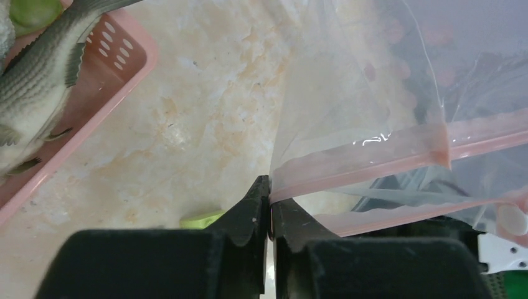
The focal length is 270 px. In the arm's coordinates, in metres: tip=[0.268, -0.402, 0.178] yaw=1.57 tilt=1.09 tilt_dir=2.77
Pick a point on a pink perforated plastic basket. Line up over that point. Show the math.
Pink perforated plastic basket: at (119, 58)
Where the gripper would land: (180, 180)
Offset right in the image ≈ -0.066 m
Offset up in the image ≈ 0.099 m
Image right, in the arm's axes = (cos(yaw), sin(yaw)) = (cos(1.57), sin(1.57)) = (0.001, 1.000)
Image up, in the arm's axes = (-sin(yaw), cos(yaw)) = (-1.000, 0.001)
Move = offset right × image right + offset up × image up = -0.066 × (0.001, 1.000) + 0.099 × (-1.000, 0.001) = (-0.099, -0.066) m
Target = tip + move = (0.268, -0.402) + (-0.099, -0.066) = (0.169, -0.468) m
Distance to move = √((-0.099)² + (-0.066)²) = 0.119 m
Lined up already (within 0.02 m)? 0.119 ≥ 0.02, so no
